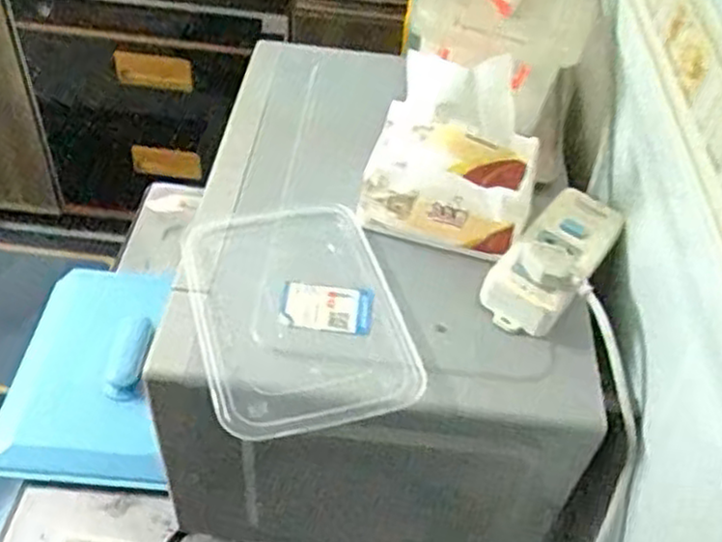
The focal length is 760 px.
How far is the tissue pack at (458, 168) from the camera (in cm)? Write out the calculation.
Endpoints: (492, 57), (492, 260)
Physical span ≈ 15.7 cm
Apparent span = 260 − 57 = 203 px
Depth = focal length × physical span ÷ apparent span = 760 × 15.7 ÷ 203 = 58.8 cm
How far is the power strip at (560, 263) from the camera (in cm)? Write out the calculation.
Endpoints: (606, 205), (497, 326)
Physical span ≈ 12.6 cm
Apparent span = √((606 − 497)² + (326 − 205)²) = 163 px
Depth = focal length × physical span ÷ apparent span = 760 × 12.6 ÷ 163 = 58.7 cm
